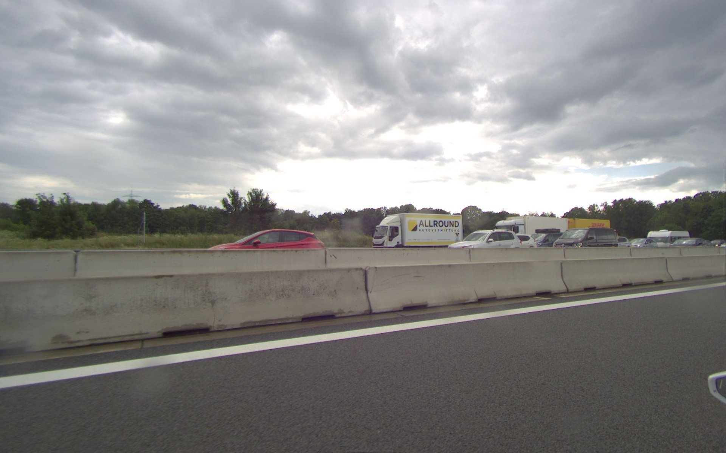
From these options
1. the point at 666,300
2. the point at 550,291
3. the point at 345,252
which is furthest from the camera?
the point at 345,252

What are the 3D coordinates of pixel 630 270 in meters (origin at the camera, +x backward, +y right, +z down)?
(-11.82, 8.41, 1.27)

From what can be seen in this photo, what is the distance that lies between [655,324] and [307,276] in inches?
231

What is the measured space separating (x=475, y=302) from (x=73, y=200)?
5080 centimetres

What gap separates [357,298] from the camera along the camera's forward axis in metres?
6.75

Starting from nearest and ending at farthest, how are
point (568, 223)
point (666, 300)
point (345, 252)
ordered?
point (666, 300) → point (345, 252) → point (568, 223)

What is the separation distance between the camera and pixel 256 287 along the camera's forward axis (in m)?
5.86

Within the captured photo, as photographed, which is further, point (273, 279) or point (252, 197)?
point (252, 197)

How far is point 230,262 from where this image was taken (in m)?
9.89

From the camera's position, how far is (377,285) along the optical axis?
23.0ft

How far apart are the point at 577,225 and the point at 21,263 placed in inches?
1945

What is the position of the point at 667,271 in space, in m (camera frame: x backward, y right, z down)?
(-12.94, 10.51, 1.40)

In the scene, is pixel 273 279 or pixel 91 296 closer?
pixel 91 296

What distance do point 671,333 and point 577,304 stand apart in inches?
89.7

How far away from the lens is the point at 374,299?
686 cm

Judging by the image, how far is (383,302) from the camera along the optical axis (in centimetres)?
693

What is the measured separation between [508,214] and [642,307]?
36640 millimetres

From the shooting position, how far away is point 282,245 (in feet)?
42.0

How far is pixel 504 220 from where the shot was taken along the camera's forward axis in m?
40.2

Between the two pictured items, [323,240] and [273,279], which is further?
[323,240]

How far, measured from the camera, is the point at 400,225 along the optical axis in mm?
30060

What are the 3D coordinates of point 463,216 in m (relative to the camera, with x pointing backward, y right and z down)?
(-32.57, 8.55, -1.09)

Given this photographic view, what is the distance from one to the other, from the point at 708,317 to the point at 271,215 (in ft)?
173
